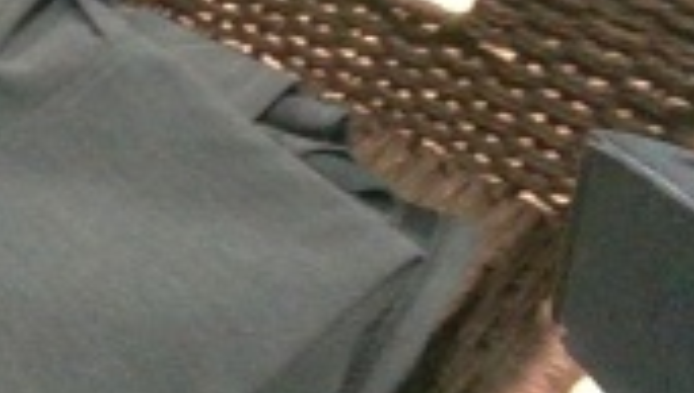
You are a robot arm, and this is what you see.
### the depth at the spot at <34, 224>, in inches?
Around 9.9 in

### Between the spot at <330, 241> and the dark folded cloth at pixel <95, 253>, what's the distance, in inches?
Around 2.7 in

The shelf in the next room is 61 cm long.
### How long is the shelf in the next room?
The shelf in the next room is 61 cm long.

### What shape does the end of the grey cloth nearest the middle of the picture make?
It comes to a pointed corner.

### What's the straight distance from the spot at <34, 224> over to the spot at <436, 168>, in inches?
Around 6.7 in

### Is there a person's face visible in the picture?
No, there is no face in view.

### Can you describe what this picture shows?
A blurry close-up shows a grey folded cloth lying on a brown woven surface, with a dark, flat-sided object at the right edge.

